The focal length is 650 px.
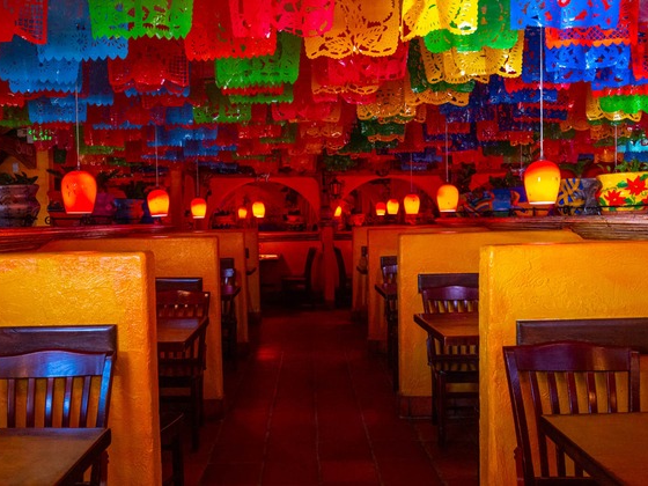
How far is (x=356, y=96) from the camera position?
5001 millimetres

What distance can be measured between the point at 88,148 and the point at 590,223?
544cm

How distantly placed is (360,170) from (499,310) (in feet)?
47.3

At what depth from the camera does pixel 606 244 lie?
285cm

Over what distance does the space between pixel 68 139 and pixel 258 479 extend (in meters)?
4.64

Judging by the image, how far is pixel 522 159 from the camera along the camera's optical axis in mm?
9317

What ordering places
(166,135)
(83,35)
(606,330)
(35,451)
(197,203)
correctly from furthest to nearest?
(197,203)
(166,135)
(83,35)
(606,330)
(35,451)

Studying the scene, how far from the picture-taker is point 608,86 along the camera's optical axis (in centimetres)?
485

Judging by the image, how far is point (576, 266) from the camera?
9.29 ft

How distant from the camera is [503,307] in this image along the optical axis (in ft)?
9.31

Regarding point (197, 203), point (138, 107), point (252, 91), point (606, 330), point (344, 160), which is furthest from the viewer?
point (344, 160)

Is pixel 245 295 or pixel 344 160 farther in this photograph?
pixel 344 160

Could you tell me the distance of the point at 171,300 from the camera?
15.1 feet

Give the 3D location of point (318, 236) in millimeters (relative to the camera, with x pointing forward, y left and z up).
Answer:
(15319, 128, 151)

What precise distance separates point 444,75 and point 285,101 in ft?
4.10

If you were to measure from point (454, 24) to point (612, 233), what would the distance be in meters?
2.62

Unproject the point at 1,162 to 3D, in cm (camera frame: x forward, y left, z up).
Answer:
(1003, 509, 127)

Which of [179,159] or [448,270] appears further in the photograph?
[179,159]

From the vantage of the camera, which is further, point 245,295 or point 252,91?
point 245,295

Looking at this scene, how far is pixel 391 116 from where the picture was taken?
597cm

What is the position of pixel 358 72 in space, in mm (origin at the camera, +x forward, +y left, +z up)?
(4187, -219, 1103)

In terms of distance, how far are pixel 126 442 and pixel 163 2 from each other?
2.00 meters

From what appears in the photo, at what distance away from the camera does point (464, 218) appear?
10.1 meters
